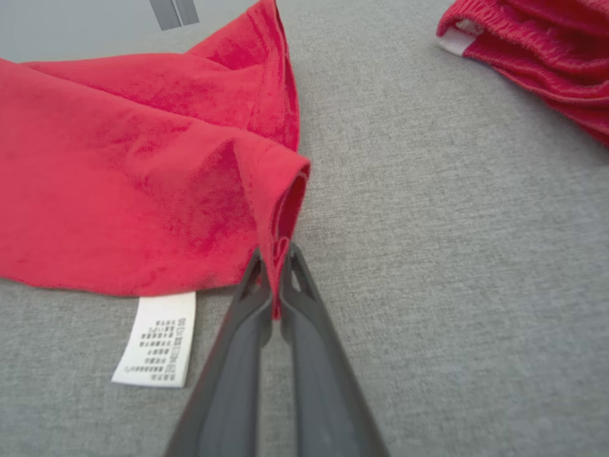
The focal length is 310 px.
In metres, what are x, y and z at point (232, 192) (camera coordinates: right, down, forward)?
(-0.028, -0.014, 0.120)

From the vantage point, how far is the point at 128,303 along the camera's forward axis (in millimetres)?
116

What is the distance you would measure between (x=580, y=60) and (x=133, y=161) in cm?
20.6

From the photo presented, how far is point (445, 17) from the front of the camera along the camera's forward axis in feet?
0.595

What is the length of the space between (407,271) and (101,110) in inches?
6.43

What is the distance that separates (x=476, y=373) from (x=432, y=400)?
1.6 cm

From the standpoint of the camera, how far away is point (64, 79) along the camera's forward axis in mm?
172

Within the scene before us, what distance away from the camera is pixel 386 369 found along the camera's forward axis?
0.102m

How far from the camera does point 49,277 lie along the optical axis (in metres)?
0.120

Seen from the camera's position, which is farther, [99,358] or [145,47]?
[145,47]

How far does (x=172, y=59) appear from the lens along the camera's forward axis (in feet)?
0.530

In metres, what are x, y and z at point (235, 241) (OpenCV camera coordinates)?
(-0.027, 0.005, 0.120)

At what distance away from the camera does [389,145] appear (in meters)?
0.152

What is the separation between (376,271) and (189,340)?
0.235 ft

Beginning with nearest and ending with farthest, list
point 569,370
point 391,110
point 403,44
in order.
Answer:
1. point 569,370
2. point 391,110
3. point 403,44

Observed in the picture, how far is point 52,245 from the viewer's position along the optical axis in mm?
127

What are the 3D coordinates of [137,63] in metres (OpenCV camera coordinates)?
(-0.093, -0.093, 0.163)

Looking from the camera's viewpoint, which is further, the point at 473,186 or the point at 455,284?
the point at 473,186

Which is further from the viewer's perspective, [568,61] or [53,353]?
[568,61]

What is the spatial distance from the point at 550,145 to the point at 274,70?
0.128m

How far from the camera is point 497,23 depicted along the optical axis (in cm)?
16.7

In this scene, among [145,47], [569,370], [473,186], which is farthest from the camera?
[145,47]

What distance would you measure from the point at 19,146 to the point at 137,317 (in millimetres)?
135
